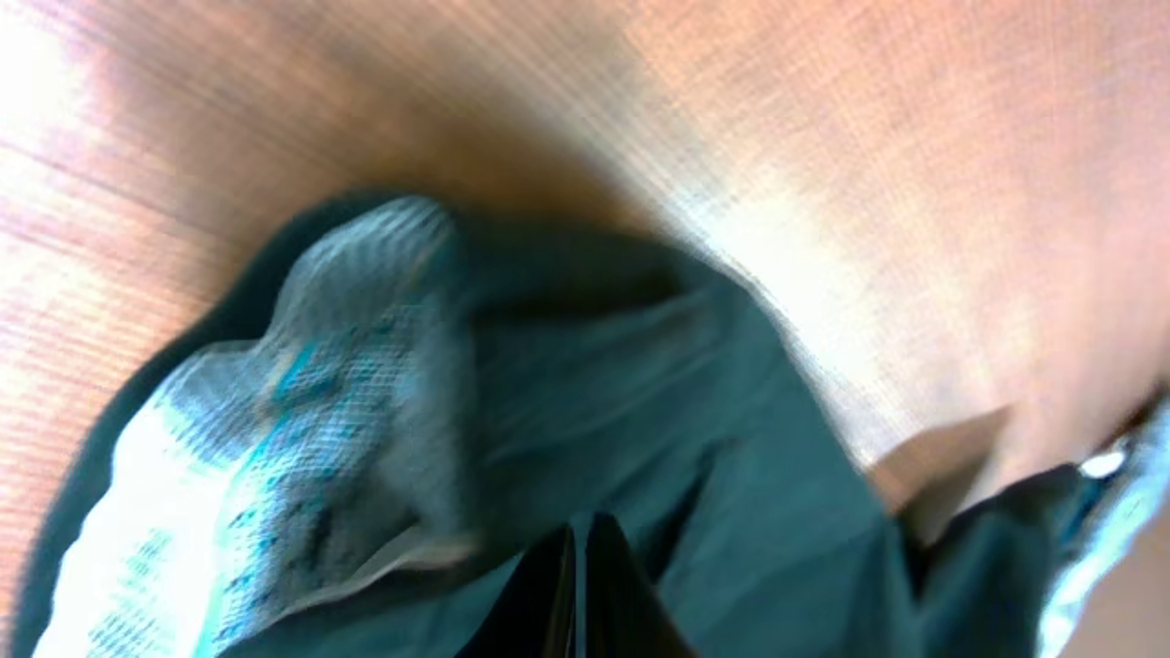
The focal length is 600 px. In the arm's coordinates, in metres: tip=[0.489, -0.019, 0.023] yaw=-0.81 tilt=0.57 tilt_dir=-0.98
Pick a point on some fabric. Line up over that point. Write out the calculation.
Fabric: at (494, 386)
Spot straight below the gripper: (506, 441)
Gap right in the picture ~ 0.000 m
Gap up in the picture ~ 0.011 m
Picture right, in the arm's axes = (cos(yaw), sin(yaw)) = (cos(-0.81), sin(-0.81)) = (0.689, -0.724)
Picture up, in the arm's axes = (-sin(yaw), cos(yaw)) = (0.724, 0.689)
Move = gap right * picture right + gap up * picture up = 0.000 * (0.689, -0.724) + 0.011 * (0.724, 0.689) = (0.008, 0.008) m
Goal = tip + move = (0.489, -0.019) + (0.008, 0.008) = (0.497, -0.011) m
Distance to move = sqrt(0.008**2 + 0.008**2) = 0.011 m
Lined up to begin with (within 0.02 m)? 0.011 < 0.02, so yes
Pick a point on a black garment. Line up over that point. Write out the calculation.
Black garment: at (648, 419)
Spot straight below the gripper: (506, 441)
Gap right in the picture ~ 0.034 m
Gap up in the picture ~ -0.009 m (as if seen from straight overhead; perspective puts the point's pixel above the landing spot)
Picture right, in the arm's axes = (cos(yaw), sin(yaw)) = (cos(-0.81), sin(-0.81)) = (0.689, -0.724)
Picture up, in the arm's axes = (-sin(yaw), cos(yaw)) = (0.724, 0.689)
Move = gap right * picture right + gap up * picture up = 0.034 * (0.689, -0.724) + (-0.009) * (0.724, 0.689) = (0.017, -0.031) m
Goal = tip + move = (0.489, -0.019) + (0.017, -0.031) = (0.506, -0.050) m
Distance to move = sqrt(0.017**2 + (-0.031)**2) = 0.035 m
Lined up to begin with (within 0.02 m)? 0.035 >= 0.02, so no
